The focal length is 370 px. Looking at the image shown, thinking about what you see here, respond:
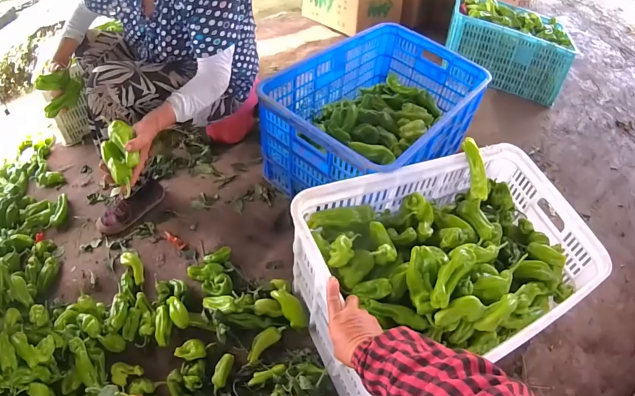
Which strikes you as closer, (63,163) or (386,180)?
(386,180)

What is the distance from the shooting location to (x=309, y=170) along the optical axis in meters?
0.93

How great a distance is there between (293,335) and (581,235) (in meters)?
0.72

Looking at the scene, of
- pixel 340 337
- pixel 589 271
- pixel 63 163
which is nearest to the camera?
pixel 340 337

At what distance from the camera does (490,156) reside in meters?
0.83

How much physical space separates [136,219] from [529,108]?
5.329 ft

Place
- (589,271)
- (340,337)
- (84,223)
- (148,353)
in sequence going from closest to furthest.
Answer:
(340,337) < (589,271) < (148,353) < (84,223)

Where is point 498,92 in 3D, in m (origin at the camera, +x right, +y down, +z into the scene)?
(0.812, -0.487, 1.486)

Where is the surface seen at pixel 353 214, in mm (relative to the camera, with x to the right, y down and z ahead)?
(71, 33, 732)

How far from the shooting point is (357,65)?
1177mm

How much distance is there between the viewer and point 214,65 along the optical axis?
787mm

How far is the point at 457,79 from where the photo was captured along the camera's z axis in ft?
3.66

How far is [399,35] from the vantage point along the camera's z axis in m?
1.13

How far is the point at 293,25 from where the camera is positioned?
6.110 ft

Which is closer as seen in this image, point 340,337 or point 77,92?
point 340,337

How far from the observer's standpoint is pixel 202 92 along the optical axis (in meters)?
0.79

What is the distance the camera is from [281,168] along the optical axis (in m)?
1.01

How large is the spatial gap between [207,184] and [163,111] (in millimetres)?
407

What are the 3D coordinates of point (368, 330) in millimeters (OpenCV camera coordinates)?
(68, 182, 481)

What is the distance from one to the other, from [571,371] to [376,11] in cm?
171.6

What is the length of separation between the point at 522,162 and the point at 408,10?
1383 mm

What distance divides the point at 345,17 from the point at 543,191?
1.29 metres
